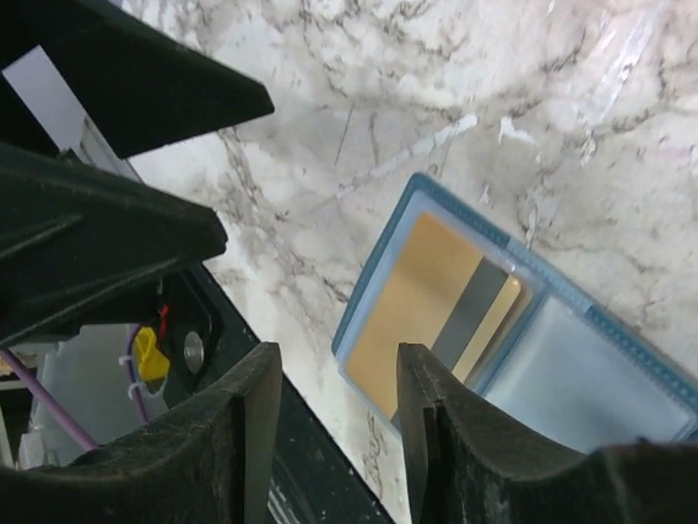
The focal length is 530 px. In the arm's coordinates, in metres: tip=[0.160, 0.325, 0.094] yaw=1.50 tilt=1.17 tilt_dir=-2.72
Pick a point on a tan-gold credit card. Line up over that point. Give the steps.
Tan-gold credit card: at (449, 302)
Going straight down, the gripper lands at: (486, 346)
Error right in the image ~ -0.015 m
Error up in the image ~ 0.017 m
Image right, in the arm's axes = (cos(yaw), sin(yaw)) = (cos(1.50), sin(1.50)) = (0.071, 0.997)
Image up, in the arm's axes = (-sin(yaw), cos(yaw)) = (-0.997, 0.071)
Move = error right * image right + error up * image up = -0.015 * (0.071, 0.997) + 0.017 * (-0.997, 0.071) = (-0.018, -0.014) m
Goal = tip + move = (0.160, 0.325) + (-0.018, -0.014) = (0.142, 0.311) m
Distance to move = sqrt((-0.018)**2 + (-0.014)**2) = 0.023 m
Already lined up (within 0.02 m)? 0.023 >= 0.02, so no
